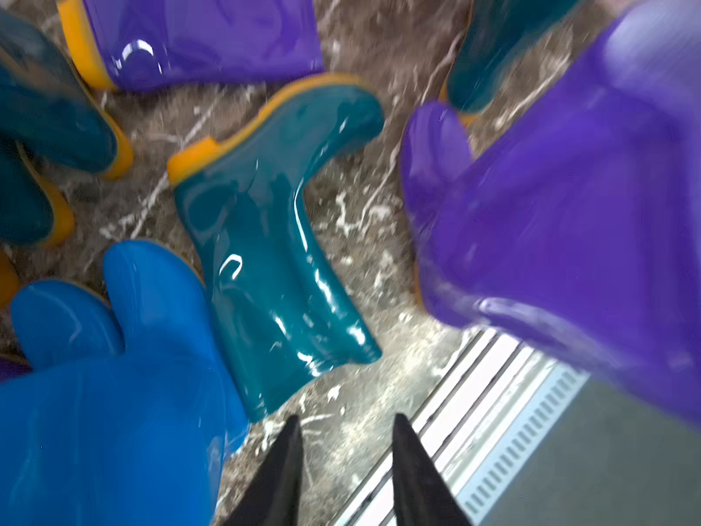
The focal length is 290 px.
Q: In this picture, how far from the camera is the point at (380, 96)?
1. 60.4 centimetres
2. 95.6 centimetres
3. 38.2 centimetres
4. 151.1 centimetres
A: 3
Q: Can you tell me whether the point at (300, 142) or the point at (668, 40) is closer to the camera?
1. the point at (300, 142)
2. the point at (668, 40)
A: 2
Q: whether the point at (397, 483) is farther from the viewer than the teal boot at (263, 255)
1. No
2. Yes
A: 1
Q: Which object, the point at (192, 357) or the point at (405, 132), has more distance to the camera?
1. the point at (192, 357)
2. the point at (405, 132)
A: 2
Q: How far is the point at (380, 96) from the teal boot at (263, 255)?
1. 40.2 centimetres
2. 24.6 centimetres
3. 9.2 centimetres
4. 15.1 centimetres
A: 2
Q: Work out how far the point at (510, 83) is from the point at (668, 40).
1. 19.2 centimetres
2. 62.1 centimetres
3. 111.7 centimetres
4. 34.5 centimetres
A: 4
